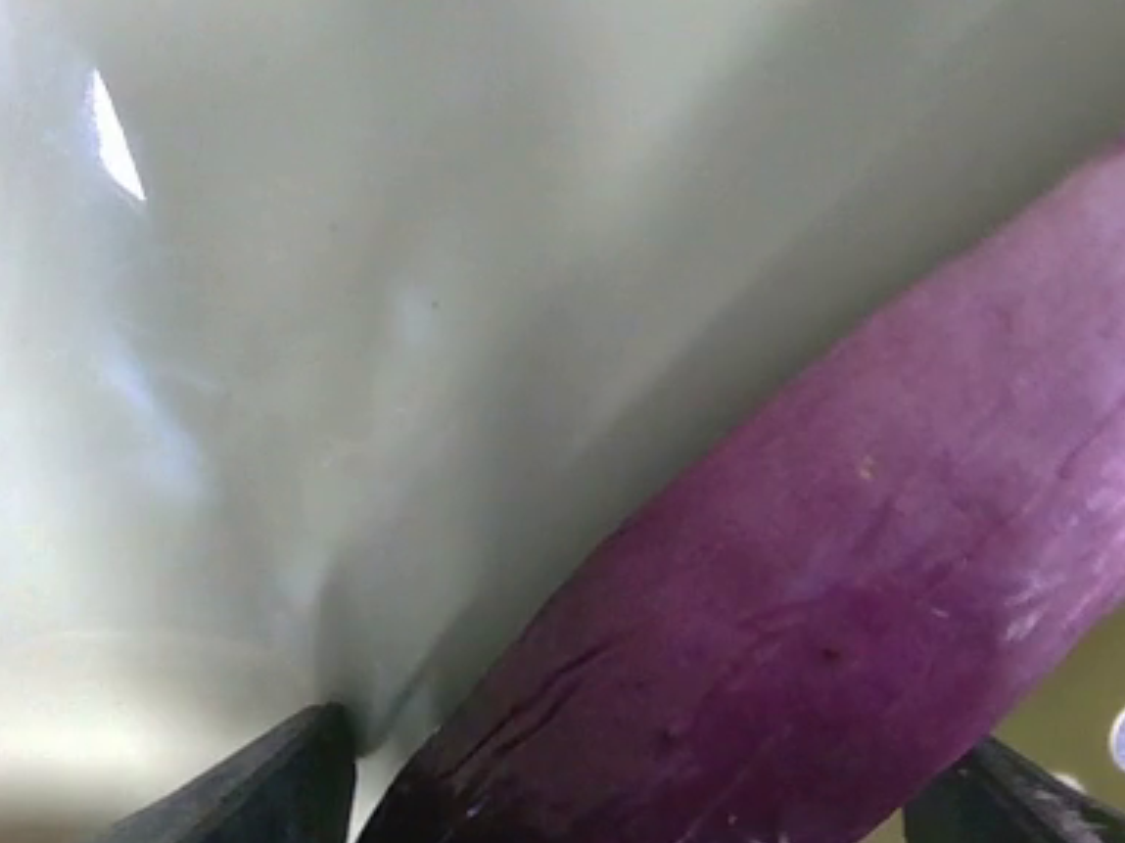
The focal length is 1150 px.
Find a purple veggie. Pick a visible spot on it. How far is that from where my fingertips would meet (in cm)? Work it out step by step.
Where the fingertips would meet: pixel (619, 719), depth ≈ 14.9 cm
Purple veggie: pixel (806, 630), depth ≈ 9.9 cm
Ahead = object depth − fingertip depth = 9.9 − 14.9 = -5.0 cm
Right of the fingertips ≈ 1.7 cm
Down from the fingertips ≈ -1.4 cm
Straight-line distance = √(ahead² + right² + down²) = √((-5.0)² + 1.7² + (-1.4)²) = 5.5 cm
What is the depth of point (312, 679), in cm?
14.1
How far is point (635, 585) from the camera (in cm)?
10.7
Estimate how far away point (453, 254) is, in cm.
10.9
